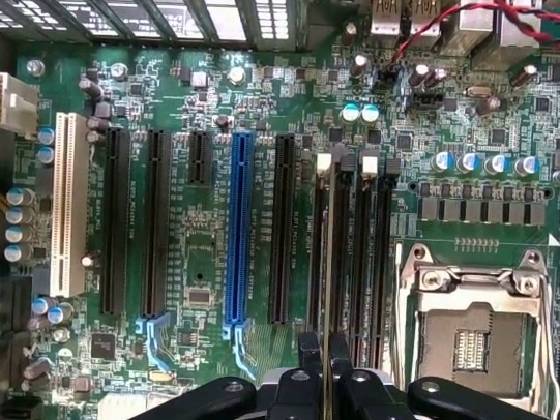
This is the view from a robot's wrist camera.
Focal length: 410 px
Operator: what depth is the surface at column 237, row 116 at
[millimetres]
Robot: About 203 mm.
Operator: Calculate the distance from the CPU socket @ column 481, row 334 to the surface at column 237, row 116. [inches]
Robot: Best guess: 6.3 in.
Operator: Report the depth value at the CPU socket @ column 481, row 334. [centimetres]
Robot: It's about 19.3 cm away.
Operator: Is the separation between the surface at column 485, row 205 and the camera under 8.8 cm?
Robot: nope
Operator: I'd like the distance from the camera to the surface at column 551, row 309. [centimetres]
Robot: About 19.4 cm from the camera.
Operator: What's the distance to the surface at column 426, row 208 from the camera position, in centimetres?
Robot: Close to 19.3 cm.
